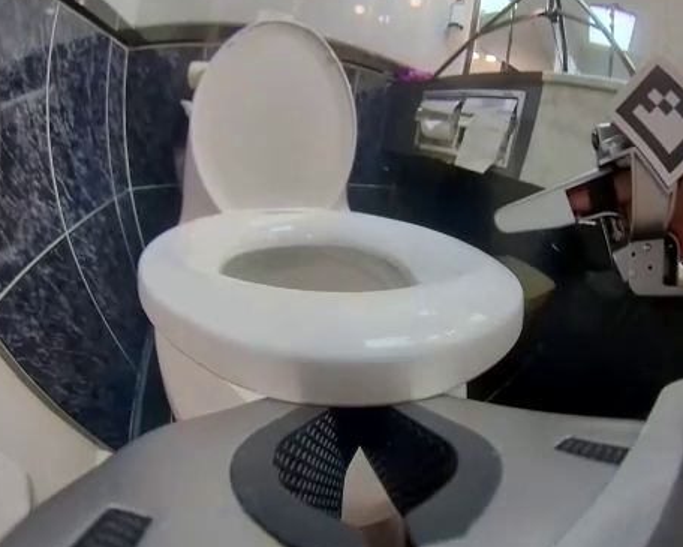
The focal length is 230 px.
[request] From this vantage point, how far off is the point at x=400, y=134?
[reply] It's about 25.3 in away.
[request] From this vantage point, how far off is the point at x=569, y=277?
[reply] It's about 20.2 in away.
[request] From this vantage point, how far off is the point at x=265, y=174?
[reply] It's about 17.3 in away.
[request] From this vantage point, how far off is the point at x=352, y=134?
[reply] It's about 18.7 in away.
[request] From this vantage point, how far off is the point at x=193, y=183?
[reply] It's about 15.9 in away.
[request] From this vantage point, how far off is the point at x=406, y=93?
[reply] It's about 22.6 in away.
